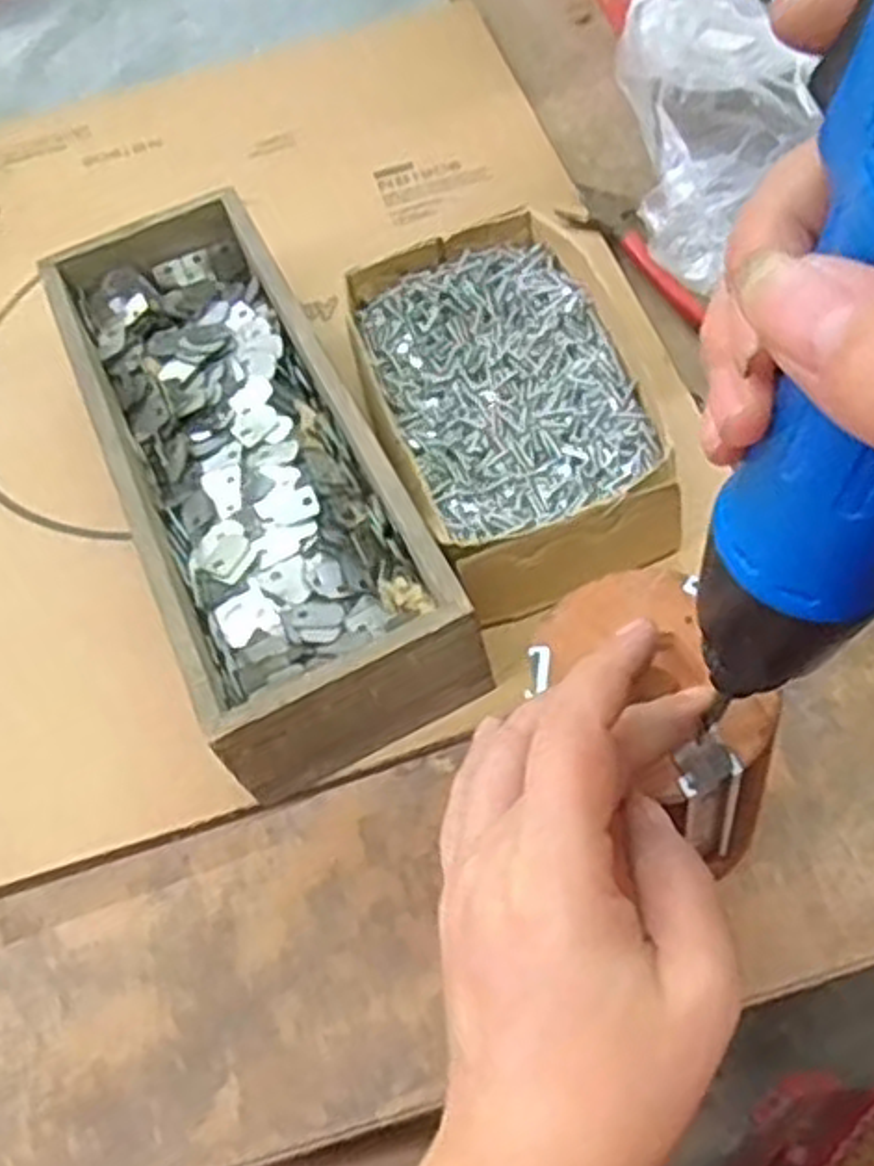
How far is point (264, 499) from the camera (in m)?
0.427
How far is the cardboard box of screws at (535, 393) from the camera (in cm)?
46.8
